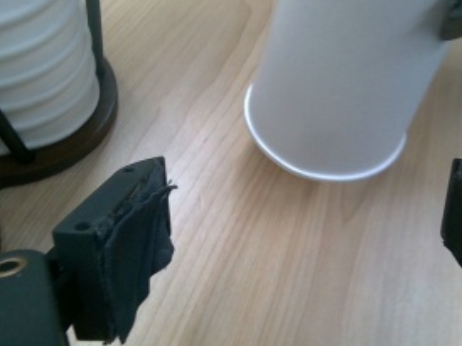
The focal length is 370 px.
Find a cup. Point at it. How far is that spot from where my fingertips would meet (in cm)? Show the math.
Where the fingertips would meet: pixel (302, 180), depth ≈ 11.2 cm
Cup: pixel (354, 48), depth ≈ 15.1 cm
Ahead = object depth - fingertip depth = 15.1 - 11.2 = 3.9 cm
Right of the fingertips ≈ 2.5 cm
Down from the fingertips ≈ -5.4 cm
Straight-line distance = sqrt(ahead^2 + right^2 + down^2) = sqrt(3.9^2 + 2.5^2 + (-5.4)^2) = 7.1 cm
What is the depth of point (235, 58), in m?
0.26
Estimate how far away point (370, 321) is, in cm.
18.8
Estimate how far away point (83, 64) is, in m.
0.17
